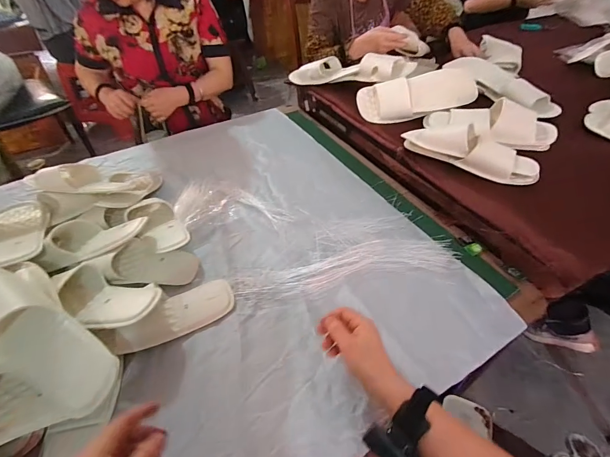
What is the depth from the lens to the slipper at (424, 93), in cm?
85.2
